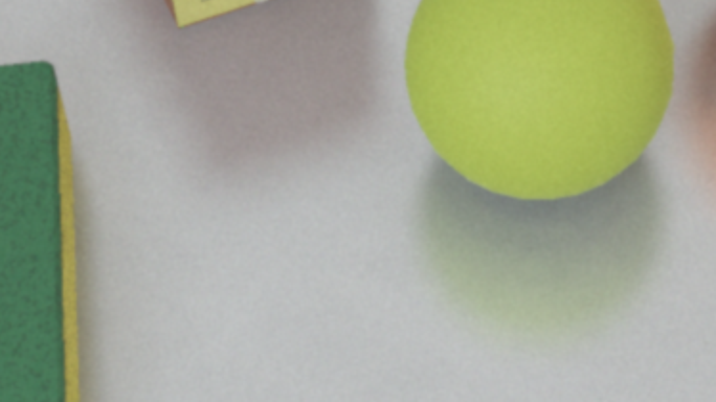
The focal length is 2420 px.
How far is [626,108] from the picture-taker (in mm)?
545

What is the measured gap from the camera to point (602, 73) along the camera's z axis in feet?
1.77

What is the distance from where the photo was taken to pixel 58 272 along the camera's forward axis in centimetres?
54.3

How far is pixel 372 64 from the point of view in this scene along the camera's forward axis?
24.07 inches

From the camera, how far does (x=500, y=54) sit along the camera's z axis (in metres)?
0.54
